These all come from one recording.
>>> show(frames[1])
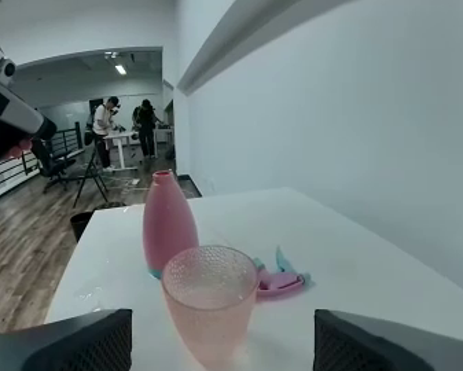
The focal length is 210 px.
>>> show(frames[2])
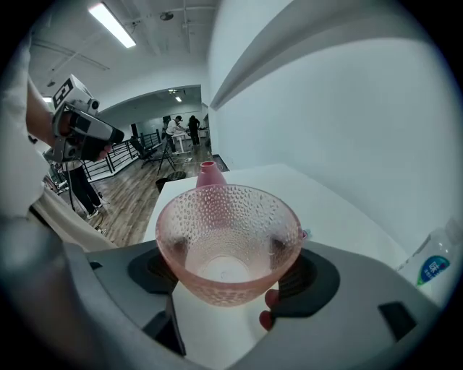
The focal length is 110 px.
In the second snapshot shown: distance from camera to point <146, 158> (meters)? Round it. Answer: 3.0 meters or so.
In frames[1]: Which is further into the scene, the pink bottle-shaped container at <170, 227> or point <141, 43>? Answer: Point <141, 43> is the farther one.
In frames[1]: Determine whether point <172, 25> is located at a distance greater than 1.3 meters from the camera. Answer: yep
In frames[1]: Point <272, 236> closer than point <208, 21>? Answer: yep
